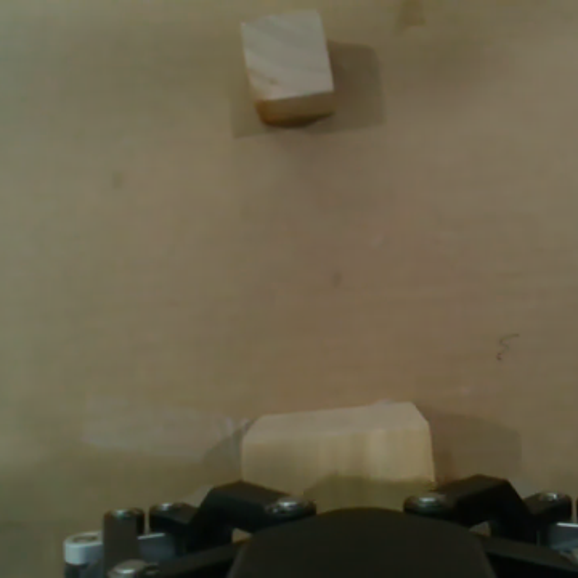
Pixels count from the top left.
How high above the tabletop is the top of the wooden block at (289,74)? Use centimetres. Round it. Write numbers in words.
four centimetres
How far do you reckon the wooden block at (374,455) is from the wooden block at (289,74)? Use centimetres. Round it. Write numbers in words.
fourteen centimetres
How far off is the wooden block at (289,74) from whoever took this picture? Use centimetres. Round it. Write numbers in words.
twenty-six centimetres
